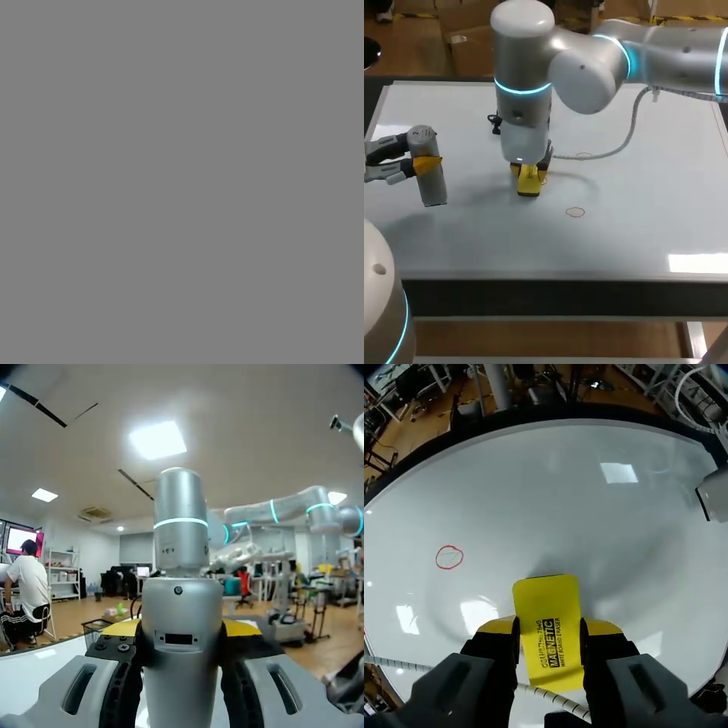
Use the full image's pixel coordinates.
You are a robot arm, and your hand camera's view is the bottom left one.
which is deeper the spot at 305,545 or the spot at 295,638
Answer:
the spot at 305,545
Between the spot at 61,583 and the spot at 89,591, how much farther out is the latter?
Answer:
about 121 centimeters
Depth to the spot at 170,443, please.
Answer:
about 177 centimeters
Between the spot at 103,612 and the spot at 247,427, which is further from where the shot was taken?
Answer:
the spot at 103,612
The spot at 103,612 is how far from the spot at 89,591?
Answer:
about 211 centimeters
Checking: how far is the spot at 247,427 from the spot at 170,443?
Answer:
about 100 centimeters
